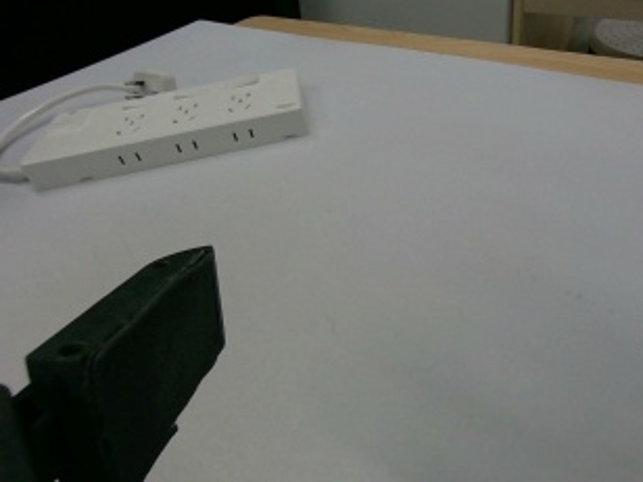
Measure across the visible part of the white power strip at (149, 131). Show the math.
Physical size ≈ 21.4 cm
Endpoints: (23, 157), (302, 101)
Size in the image = √((302 - 23)² + (157 - 101)²) = 285 px
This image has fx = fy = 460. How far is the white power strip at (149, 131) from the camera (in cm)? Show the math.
Depth = focal length × physical size / size in the image = 460 × 21.4 / 285 = 34.5 cm
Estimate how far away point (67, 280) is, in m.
0.264
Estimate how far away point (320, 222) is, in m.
0.277
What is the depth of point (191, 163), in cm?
35.0
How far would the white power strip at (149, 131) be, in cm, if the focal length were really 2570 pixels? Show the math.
Depth = focal length × physical size / size in the image = 2570 × 21.4 / 285 = 193.0 cm
